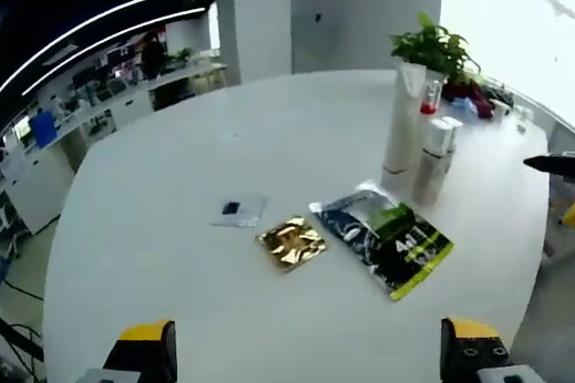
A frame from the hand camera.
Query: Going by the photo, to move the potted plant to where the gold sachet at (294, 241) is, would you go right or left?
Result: Left
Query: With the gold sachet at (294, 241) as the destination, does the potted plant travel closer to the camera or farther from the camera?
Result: Closer
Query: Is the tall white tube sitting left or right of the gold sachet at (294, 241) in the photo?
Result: Right
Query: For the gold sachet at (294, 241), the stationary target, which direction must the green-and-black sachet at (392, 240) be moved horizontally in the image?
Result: Left
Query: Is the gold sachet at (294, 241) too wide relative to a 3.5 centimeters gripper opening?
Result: Yes
